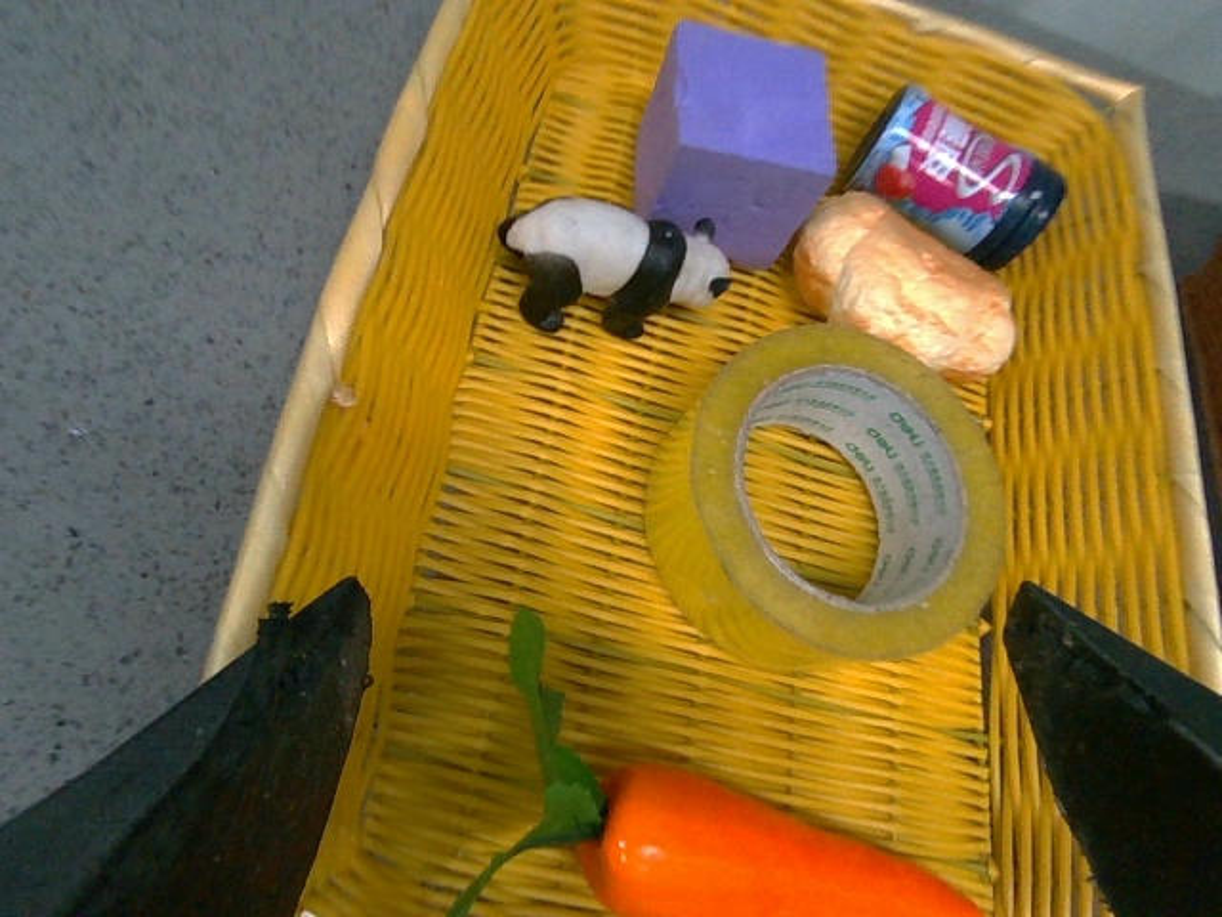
- required jaw opening for the tape located at (842, 386): 11.8 cm
- the yellow tray located at (461, 457) distance from viewpoint: 25.9 cm
- camera-to-tape located at (842, 386) distance: 26.2 cm
